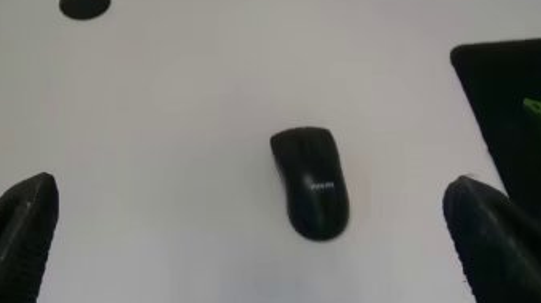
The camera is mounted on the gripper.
the mouse maximum length: 10.6cm.
width (the mouse): 4.9cm.
